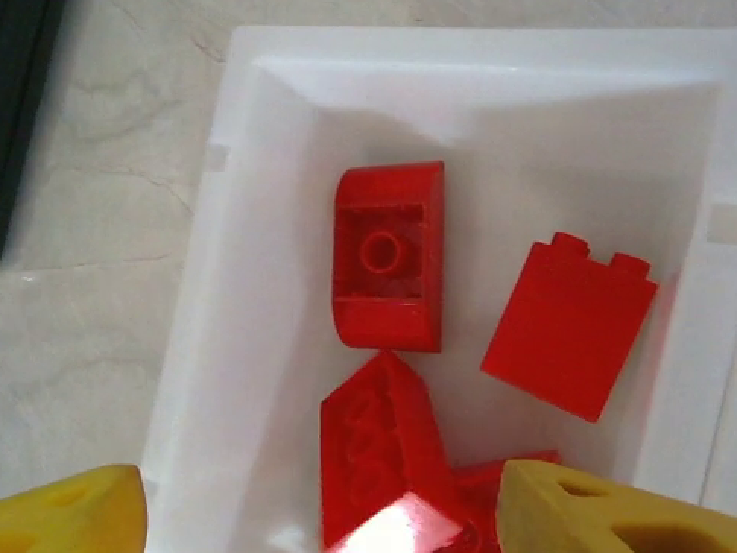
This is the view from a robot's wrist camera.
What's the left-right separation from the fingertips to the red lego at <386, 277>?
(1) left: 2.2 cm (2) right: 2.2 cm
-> 2
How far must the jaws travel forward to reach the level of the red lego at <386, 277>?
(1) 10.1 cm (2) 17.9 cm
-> 1
